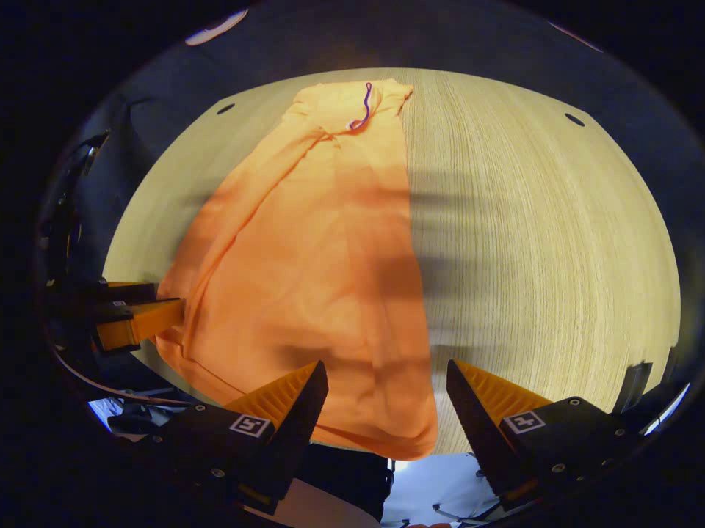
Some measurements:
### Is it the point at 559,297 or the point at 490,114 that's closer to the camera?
the point at 559,297

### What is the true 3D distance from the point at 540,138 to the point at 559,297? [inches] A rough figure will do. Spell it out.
eleven inches

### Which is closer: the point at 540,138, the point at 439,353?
the point at 439,353

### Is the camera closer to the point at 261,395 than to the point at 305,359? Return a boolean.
true

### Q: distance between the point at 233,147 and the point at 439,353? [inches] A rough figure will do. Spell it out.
sixteen inches

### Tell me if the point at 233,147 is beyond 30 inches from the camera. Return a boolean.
false

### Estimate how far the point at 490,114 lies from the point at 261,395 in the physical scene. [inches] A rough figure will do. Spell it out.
seventeen inches

